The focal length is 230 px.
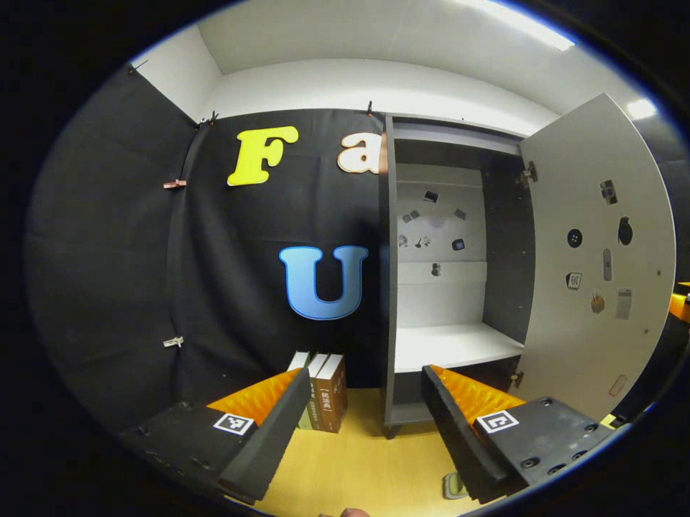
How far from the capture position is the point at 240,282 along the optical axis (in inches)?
31.85

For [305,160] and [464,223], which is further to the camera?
[305,160]

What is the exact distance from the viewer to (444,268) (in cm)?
70.6

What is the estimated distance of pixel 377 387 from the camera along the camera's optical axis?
2.745ft

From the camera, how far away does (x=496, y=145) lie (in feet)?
1.477

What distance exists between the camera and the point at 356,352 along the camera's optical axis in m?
0.839

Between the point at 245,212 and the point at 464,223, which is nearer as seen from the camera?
the point at 464,223

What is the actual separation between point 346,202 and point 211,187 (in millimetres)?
571

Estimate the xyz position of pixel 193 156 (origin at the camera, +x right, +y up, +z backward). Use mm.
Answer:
(-692, 515, -773)

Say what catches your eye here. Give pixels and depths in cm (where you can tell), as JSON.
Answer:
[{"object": "wooden table", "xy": [365, 467]}, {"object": "grey cabinet", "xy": [388, 287], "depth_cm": 44.8}, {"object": "white shelf", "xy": [455, 345], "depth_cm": 52.0}]

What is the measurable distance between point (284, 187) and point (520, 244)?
33.12 inches

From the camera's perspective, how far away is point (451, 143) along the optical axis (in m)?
0.468

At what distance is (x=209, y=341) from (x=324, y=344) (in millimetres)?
483

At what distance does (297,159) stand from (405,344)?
0.847 m

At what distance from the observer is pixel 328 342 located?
33.09 inches

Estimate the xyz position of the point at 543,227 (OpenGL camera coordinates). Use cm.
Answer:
(46.0, 8.5, -38.6)

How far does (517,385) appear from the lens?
378 millimetres

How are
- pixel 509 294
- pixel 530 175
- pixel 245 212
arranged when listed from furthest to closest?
pixel 245 212 → pixel 509 294 → pixel 530 175
